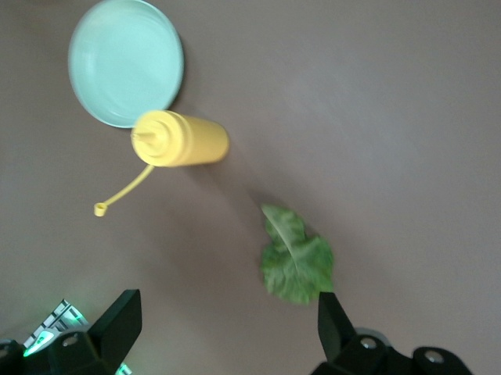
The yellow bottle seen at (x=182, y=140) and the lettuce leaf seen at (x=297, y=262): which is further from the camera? lettuce leaf
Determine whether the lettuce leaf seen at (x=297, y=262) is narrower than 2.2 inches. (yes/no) no
